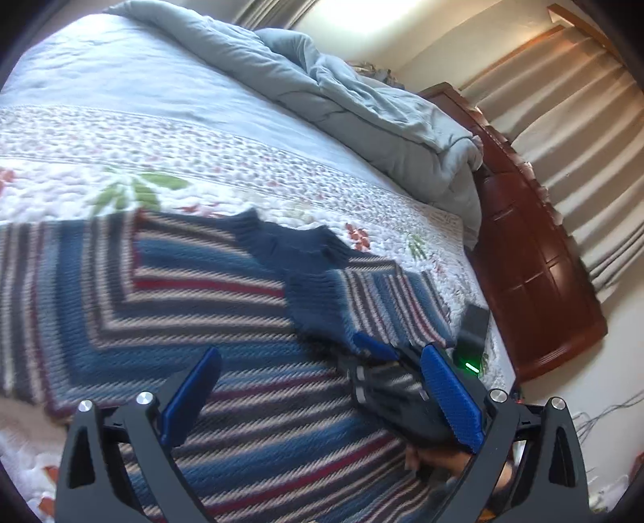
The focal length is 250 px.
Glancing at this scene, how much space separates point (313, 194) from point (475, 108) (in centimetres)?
137.0

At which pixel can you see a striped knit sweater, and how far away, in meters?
[169, 298], 0.185 meters

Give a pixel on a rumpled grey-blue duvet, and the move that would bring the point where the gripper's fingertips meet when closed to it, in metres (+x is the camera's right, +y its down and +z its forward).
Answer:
(342,93), offset (0.063, -0.583, 0.472)

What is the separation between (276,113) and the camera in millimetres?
568

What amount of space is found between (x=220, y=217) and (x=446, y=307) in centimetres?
55.6

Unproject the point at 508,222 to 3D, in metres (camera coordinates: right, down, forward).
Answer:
(0.911, -0.252, 0.941)

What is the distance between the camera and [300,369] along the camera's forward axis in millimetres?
233

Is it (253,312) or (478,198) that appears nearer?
(253,312)

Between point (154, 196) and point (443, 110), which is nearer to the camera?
point (154, 196)

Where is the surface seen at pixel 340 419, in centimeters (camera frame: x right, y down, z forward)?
(1.9, 15.4, 22.8)

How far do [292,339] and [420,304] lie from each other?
29.8 centimetres

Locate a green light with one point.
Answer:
(472, 368)

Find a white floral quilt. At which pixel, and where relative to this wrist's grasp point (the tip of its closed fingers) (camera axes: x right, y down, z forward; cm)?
(242, 169), offset (-13.1, -20.6, 23.6)

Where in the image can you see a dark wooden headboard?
(535, 258)

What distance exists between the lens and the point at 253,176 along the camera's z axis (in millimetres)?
375

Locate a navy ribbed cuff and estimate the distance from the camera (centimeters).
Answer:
(318,302), 29.8 centimeters

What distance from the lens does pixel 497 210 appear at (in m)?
0.98

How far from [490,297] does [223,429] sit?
118.9 cm

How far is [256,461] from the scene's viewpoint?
0.16 metres

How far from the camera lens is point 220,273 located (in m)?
0.23

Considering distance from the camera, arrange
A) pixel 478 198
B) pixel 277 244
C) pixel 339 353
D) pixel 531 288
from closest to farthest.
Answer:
1. pixel 339 353
2. pixel 277 244
3. pixel 531 288
4. pixel 478 198

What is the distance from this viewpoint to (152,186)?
0.24 m

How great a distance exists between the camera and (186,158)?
11.89 inches
